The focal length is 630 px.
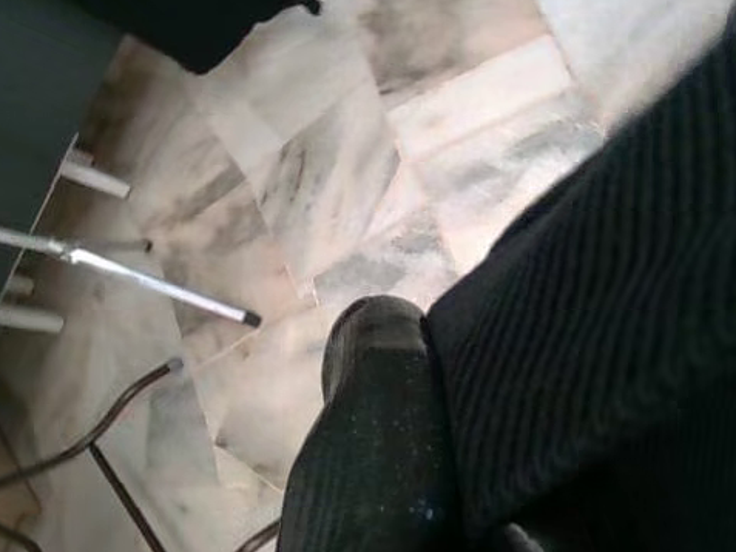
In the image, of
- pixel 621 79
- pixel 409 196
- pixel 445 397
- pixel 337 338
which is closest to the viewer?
pixel 445 397

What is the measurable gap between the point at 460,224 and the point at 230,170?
586 mm

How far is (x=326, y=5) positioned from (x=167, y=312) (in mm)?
721

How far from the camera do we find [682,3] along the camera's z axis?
0.833m

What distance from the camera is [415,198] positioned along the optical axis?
101.7cm

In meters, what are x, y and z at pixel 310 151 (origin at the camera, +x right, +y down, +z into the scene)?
(-0.109, -0.237, 1.193)

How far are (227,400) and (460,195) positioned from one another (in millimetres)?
577

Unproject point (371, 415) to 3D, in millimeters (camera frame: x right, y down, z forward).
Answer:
(0, 14, 60)

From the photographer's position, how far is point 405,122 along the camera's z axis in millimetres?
1068

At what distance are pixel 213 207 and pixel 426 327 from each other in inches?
51.36

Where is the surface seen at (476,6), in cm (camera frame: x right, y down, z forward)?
(18.1, -45.1, 103.5)

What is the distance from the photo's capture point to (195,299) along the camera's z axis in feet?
3.704

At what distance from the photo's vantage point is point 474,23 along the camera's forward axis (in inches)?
40.50

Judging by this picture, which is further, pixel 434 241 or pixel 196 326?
pixel 196 326

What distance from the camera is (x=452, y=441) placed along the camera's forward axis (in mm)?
60

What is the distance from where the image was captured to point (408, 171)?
1038 millimetres

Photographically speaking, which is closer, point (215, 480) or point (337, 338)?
point (337, 338)

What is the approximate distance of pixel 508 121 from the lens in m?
0.947

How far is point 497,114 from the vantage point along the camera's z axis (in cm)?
96.2

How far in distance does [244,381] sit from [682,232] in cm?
113.6

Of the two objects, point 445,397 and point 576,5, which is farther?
point 576,5

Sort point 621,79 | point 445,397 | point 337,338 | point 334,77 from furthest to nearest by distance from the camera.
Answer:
point 334,77 → point 621,79 → point 337,338 → point 445,397

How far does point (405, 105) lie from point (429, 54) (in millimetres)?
97
